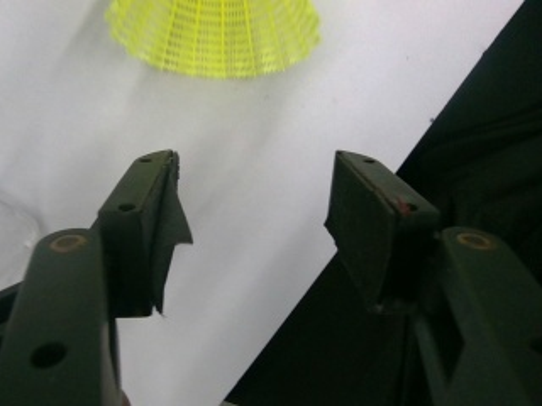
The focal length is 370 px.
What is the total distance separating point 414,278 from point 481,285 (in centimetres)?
1.8

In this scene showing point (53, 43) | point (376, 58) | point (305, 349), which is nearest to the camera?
point (53, 43)

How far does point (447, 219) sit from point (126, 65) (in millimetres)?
229

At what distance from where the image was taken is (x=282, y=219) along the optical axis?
0.557ft

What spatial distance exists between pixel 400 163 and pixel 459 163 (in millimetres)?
117

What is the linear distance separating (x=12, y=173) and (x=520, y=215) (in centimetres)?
30.2

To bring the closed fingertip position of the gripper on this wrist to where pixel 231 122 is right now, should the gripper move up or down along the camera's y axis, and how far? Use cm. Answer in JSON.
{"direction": "up", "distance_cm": 2.9}

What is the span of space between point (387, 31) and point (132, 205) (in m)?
0.14

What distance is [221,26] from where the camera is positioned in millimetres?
140

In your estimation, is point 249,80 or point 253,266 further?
point 253,266

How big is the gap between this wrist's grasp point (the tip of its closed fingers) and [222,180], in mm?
53

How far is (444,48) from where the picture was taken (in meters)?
0.17

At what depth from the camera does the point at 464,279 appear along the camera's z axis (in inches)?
2.68

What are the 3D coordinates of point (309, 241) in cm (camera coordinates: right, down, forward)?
(1.7, 1.8, 17.6)

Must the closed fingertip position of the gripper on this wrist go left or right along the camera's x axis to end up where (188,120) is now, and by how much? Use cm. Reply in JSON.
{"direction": "left", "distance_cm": 2.8}

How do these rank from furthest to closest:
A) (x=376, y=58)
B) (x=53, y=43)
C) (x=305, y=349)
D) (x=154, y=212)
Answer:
(x=305, y=349) → (x=376, y=58) → (x=53, y=43) → (x=154, y=212)

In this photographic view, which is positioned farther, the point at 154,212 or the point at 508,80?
the point at 508,80

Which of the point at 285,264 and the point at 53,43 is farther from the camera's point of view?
the point at 285,264

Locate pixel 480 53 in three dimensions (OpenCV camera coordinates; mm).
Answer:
(94, -68, 175)

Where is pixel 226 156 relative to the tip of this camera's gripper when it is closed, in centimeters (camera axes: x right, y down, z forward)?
(-1.4, -1.5, 4.8)

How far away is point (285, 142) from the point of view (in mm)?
161

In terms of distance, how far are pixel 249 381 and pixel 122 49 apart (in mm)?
213

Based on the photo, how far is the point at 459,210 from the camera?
267 millimetres

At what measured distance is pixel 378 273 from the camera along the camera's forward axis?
0.09 metres

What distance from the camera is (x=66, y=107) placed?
0.13m

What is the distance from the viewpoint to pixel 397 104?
0.559 feet

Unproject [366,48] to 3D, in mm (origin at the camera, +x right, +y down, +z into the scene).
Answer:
(40, -66, 160)
